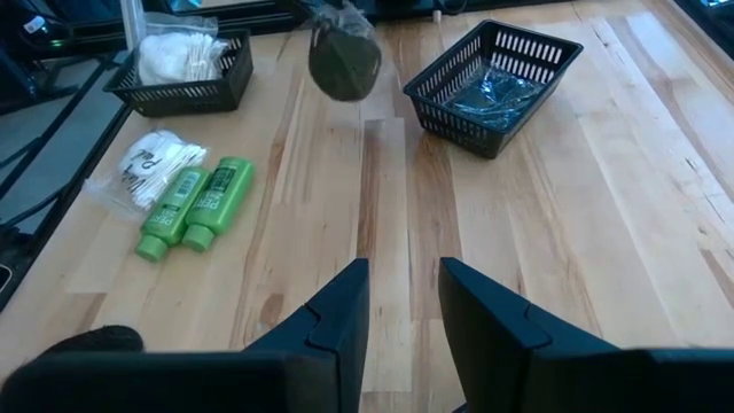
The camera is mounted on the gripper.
1. Hooking the black basket @ [533, 55] and towing it leftward across the picture would take it which way, away from the centre or toward the centre?
toward the centre
2. To grab the green bottle @ [220, 199], should the gripper head left or right in the camera's view?
left
